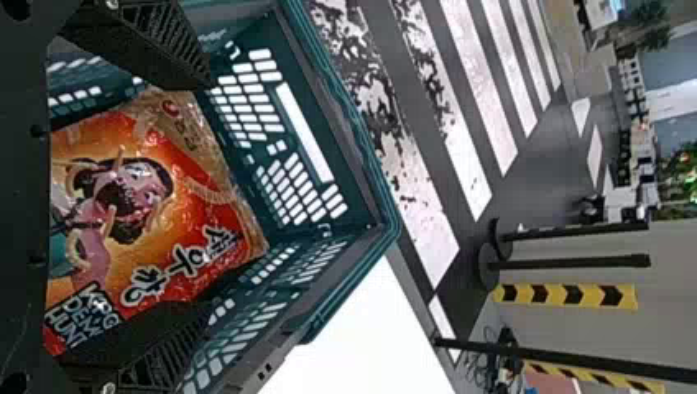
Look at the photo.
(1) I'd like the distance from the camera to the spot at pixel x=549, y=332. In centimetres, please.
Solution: 232.5 centimetres
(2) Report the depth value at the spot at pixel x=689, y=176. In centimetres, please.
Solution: 780.5 centimetres
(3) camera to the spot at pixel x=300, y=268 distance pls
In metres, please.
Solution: 0.286 metres
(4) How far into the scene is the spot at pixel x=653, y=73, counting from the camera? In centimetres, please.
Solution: 1077.6 centimetres
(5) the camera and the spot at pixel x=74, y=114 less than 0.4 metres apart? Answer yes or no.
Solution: yes
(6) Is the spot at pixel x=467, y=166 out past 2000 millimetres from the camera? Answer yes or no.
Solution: yes
